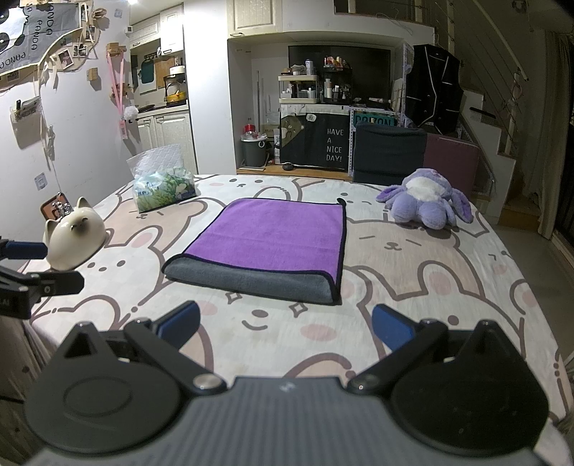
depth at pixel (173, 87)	2.27 m.
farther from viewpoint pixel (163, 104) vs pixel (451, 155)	Pixel (163, 104).
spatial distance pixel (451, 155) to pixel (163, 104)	2.82 m.
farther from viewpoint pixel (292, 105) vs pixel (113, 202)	Pixel (292, 105).
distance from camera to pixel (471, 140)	1.69 m.
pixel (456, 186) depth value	1.75 m.
